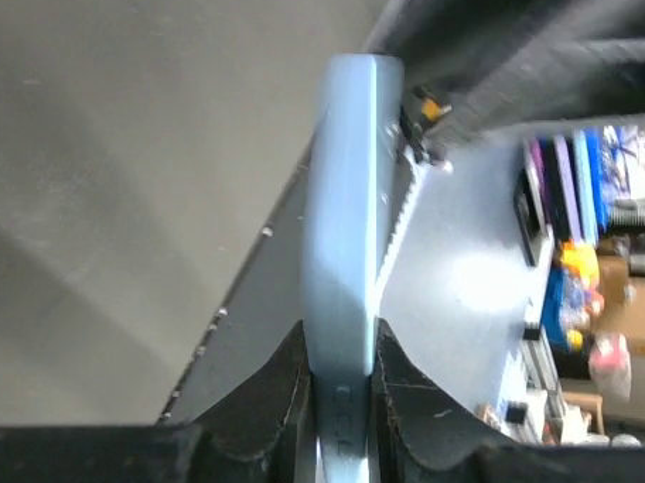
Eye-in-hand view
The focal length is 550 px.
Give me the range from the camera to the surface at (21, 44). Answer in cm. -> 19.8 centimeters.
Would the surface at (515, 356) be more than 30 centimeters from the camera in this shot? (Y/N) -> Y.
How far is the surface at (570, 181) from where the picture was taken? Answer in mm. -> I'd say 734 millimeters.
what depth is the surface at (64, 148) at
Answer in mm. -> I'd estimate 210 millimeters.
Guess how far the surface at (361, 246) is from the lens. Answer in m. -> About 0.089 meters.
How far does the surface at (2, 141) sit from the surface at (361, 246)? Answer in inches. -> 6.2 inches
